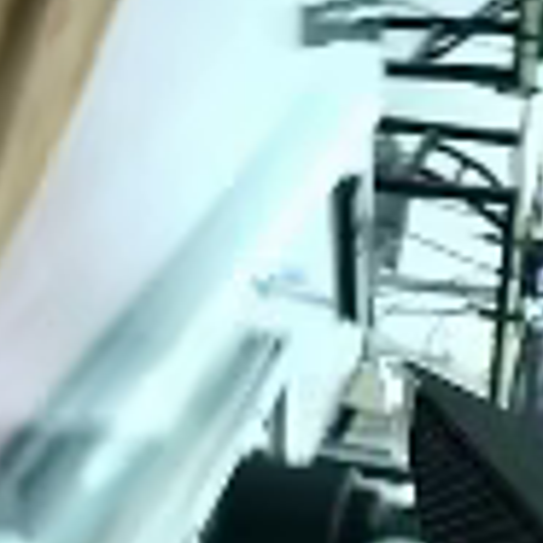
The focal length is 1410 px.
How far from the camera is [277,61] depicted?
963 millimetres

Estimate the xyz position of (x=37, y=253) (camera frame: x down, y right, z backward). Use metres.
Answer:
(-0.007, -0.099, -0.594)

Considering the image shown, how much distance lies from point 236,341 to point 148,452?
0.580 ft

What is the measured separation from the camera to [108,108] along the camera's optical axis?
656mm

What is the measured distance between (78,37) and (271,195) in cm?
39.8

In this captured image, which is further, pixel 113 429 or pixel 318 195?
pixel 318 195

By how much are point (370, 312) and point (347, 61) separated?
0.294 meters

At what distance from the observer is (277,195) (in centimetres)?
98.3

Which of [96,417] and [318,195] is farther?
[318,195]

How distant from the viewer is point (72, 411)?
66.4 centimetres

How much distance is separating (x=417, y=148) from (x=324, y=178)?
2073 millimetres

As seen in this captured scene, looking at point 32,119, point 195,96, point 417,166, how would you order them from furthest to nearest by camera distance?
point 417,166
point 195,96
point 32,119

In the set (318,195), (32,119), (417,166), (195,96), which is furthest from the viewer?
(417,166)

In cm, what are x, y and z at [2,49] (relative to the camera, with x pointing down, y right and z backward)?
(-8.2, -9.9, -51.0)

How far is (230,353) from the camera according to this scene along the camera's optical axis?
0.920 meters

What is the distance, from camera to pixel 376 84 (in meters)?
1.263

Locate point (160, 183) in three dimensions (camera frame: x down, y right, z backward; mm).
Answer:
(-47, -59, -754)

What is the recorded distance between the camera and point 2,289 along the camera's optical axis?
0.564 metres

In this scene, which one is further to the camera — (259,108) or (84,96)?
(259,108)

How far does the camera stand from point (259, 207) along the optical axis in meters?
0.947

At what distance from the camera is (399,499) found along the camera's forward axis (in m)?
0.847

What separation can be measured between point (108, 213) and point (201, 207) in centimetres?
16.7

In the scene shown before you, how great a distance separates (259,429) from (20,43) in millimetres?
440
